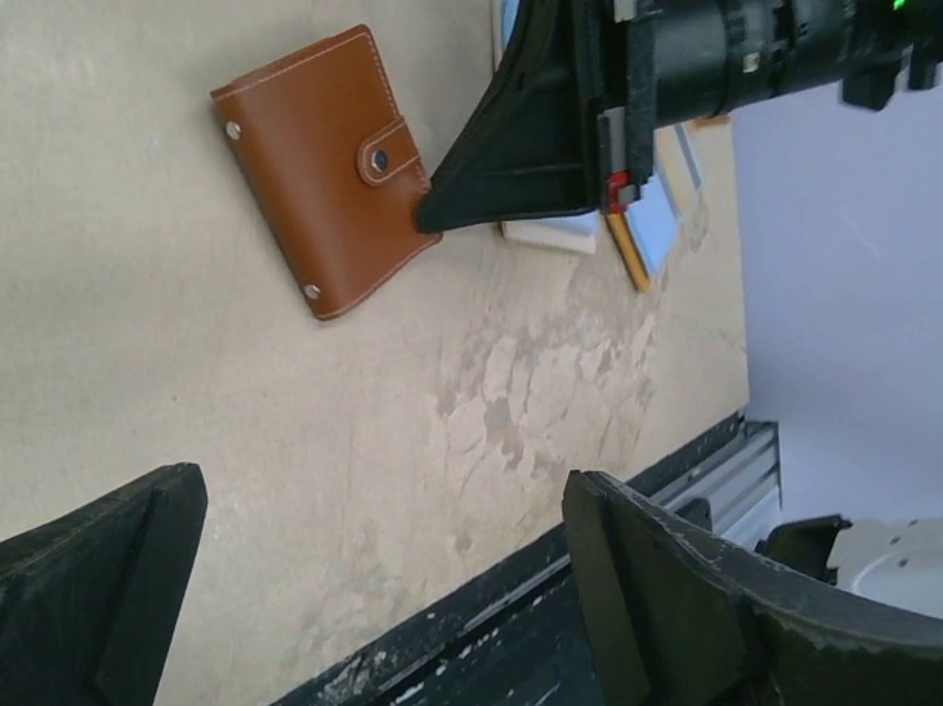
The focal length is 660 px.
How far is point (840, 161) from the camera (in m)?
0.62
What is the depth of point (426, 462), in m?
0.35
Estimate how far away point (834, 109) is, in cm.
62.0
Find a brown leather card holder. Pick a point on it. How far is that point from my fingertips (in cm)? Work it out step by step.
Where the fingertips would meet: pixel (381, 482), depth: about 14.8 cm
Brown leather card holder: pixel (314, 126), depth: about 26.9 cm
Forward = object depth - fingertip depth = 26.9 - 14.8 = 12.1 cm
Right of the fingertips: about -3.4 cm
Down from the fingertips: about -12.5 cm
Distance = sqrt(forward^2 + right^2 + down^2) = sqrt(12.1^2 + (-3.4)^2 + (-12.5)^2) = 17.7 cm
